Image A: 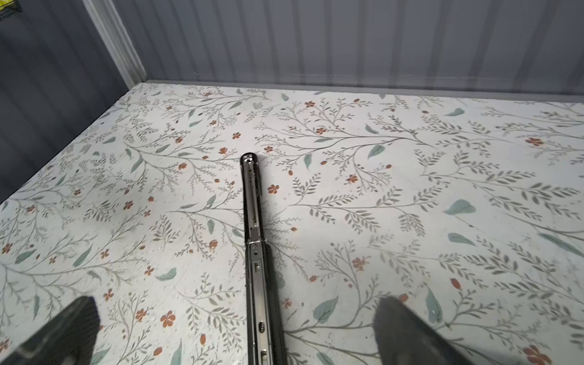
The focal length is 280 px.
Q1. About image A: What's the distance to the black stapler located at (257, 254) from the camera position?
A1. About 32.5 cm

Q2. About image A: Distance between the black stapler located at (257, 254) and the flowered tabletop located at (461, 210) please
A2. About 23.4 cm

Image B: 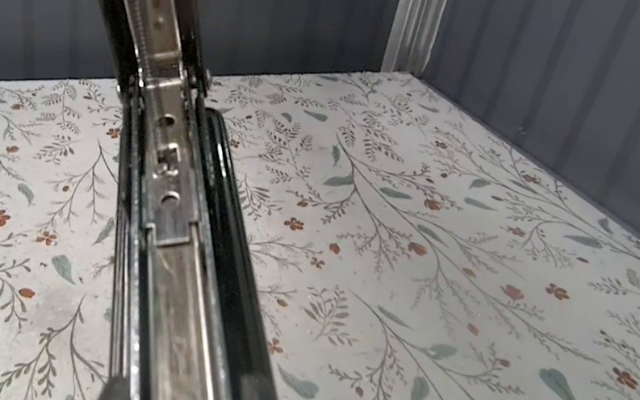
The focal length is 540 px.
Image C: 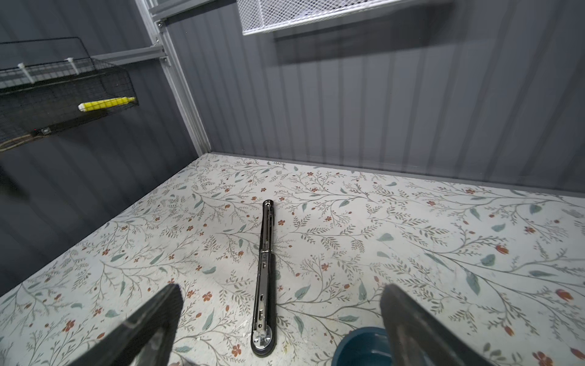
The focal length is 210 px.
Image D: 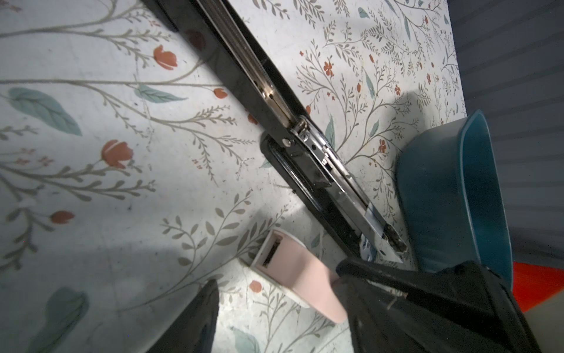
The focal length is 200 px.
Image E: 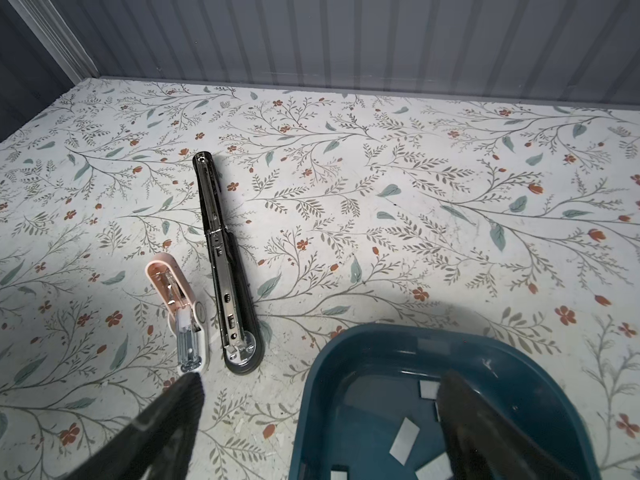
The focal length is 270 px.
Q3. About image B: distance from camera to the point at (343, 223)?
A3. About 51.3 cm

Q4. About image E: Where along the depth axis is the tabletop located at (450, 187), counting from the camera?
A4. About 34.1 cm

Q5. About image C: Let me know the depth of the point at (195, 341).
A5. About 31.4 cm

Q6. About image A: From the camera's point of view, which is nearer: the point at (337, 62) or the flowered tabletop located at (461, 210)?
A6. The flowered tabletop located at (461, 210)

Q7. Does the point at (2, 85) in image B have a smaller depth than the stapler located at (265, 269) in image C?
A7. No

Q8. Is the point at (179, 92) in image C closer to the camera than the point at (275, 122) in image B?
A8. No

